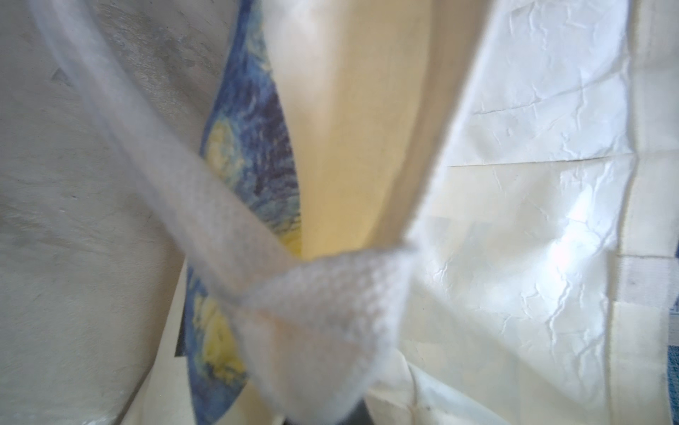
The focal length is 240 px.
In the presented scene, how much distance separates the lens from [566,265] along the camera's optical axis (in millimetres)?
219

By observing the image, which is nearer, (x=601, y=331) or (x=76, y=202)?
(x=76, y=202)

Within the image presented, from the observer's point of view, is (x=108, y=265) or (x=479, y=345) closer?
(x=108, y=265)

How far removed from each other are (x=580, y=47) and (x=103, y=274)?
12.69 inches

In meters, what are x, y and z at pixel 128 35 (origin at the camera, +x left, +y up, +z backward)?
(0.160, 0.127, -0.186)

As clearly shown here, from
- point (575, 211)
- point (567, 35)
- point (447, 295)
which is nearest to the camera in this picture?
point (567, 35)

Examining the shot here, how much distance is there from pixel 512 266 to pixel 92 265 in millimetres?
328

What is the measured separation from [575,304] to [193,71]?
402 millimetres

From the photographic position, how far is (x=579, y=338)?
210 mm

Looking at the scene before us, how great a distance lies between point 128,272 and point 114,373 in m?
0.057

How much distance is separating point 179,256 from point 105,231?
4.6cm

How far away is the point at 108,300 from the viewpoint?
0.151 m

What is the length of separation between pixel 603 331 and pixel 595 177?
4.98 inches

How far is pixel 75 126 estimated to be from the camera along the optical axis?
155 millimetres

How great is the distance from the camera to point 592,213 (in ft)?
0.671

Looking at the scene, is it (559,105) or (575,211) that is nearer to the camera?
(559,105)

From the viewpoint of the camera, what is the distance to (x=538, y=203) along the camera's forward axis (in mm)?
199

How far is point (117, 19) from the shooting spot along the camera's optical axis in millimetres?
183

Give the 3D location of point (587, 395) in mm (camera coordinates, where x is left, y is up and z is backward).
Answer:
(-215, -147, -200)

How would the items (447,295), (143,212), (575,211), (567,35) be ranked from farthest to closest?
(447,295) → (575,211) → (143,212) → (567,35)

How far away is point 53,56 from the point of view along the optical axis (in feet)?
0.500

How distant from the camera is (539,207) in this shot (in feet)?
0.656

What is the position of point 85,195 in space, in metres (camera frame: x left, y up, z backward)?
(0.159, 0.008, -0.152)
